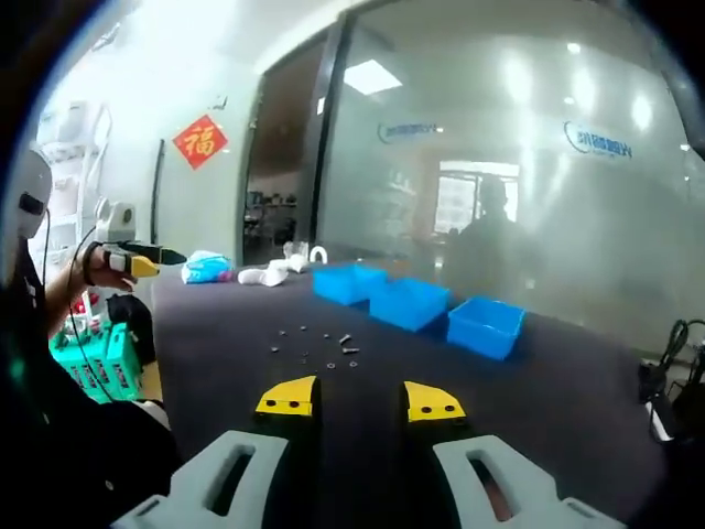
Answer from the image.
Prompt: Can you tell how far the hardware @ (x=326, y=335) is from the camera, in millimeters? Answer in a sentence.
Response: From where the picture was taken, the hardware @ (x=326, y=335) is about 352 mm away.

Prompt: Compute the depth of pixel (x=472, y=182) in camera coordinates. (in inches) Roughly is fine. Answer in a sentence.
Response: The distance from the camera to pixel (x=472, y=182) is 23 in.

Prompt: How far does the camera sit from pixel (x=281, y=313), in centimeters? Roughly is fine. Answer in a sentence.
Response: From where the picture was taken, pixel (x=281, y=313) is about 41 cm away.

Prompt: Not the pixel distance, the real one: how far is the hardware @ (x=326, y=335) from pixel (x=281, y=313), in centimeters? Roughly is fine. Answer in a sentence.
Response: The hardware @ (x=326, y=335) and pixel (x=281, y=313) sit about 12 cm from each other.

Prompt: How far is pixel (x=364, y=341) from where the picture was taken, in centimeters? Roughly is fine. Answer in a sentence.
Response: Relative to the camera, pixel (x=364, y=341) sits at a depth of 35 cm.

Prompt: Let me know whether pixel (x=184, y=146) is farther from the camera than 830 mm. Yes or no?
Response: yes

